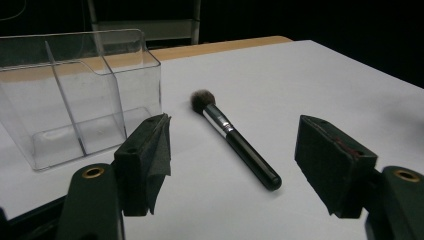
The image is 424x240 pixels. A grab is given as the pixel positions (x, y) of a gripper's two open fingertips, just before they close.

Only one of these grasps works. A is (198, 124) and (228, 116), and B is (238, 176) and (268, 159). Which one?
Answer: A

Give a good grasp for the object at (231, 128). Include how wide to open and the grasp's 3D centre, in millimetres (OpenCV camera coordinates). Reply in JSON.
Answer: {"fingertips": [[204, 140], [240, 120]], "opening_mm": 63, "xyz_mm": [14, 12, 267]}

